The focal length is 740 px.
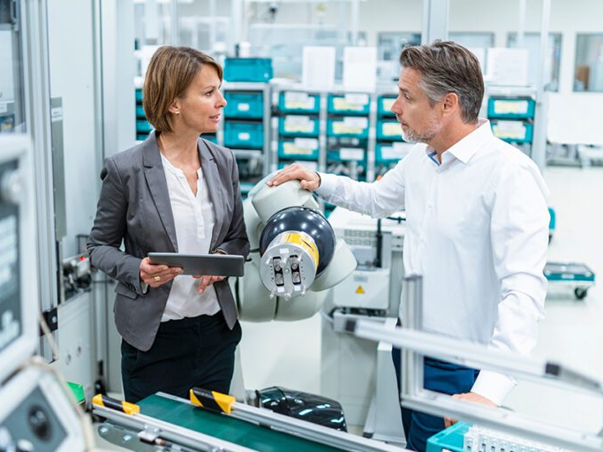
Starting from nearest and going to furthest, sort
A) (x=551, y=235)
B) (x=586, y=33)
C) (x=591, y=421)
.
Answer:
(x=591, y=421) → (x=551, y=235) → (x=586, y=33)

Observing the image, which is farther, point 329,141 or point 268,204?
point 329,141

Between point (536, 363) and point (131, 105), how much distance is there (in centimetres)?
283

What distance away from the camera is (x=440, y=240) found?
6.06ft

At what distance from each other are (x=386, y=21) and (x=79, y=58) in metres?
11.7

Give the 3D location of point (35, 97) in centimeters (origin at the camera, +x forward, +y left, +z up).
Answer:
(186, 67, 32)

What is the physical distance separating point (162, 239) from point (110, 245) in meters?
0.15

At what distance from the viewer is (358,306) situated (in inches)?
133

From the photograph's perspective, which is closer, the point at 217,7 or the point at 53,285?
the point at 53,285

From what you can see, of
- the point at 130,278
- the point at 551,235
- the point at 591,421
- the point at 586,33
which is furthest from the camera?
the point at 586,33

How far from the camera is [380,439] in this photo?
10.6ft

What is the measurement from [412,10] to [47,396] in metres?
13.9

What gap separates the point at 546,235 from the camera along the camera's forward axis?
173 cm

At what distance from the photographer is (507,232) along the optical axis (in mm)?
1706

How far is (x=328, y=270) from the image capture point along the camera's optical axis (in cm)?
217

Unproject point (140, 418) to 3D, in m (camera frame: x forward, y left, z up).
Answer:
(1.60, 0.35, -0.42)

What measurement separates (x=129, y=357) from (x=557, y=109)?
1255 cm

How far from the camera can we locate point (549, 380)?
0.99 metres

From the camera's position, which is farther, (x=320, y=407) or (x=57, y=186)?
(x=57, y=186)

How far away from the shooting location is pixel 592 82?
44.2ft

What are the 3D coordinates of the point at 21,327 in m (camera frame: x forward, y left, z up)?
(0.92, 0.35, -0.13)

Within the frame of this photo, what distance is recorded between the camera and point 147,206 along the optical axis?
6.46 ft

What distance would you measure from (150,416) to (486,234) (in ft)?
2.97
